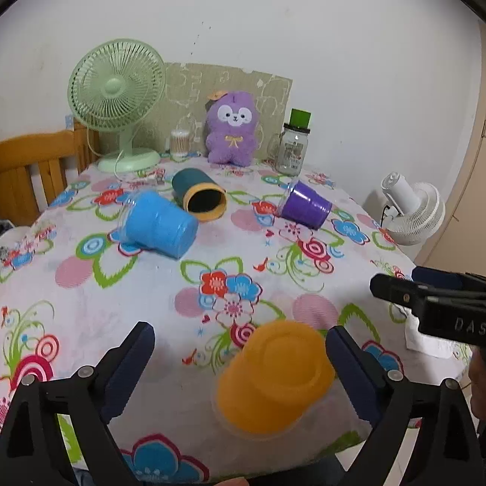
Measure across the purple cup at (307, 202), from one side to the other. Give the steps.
Physical size ≈ 6.5 cm
Edge pixels: (298, 224), (313, 189)
Size in pixels = √((313 − 298)² + (224 − 189)²) = 38 px
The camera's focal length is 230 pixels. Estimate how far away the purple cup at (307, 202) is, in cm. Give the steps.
Distance = focal length × physical size ÷ size in pixels = 230 × 6.5 ÷ 38 = 39.3 cm
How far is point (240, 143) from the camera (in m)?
0.550
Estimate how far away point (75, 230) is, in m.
0.292
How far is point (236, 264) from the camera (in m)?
0.286
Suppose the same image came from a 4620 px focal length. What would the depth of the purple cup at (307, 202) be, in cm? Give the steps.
Distance = focal length × physical size ÷ size in pixels = 4620 × 6.5 ÷ 38 = 790.3 cm
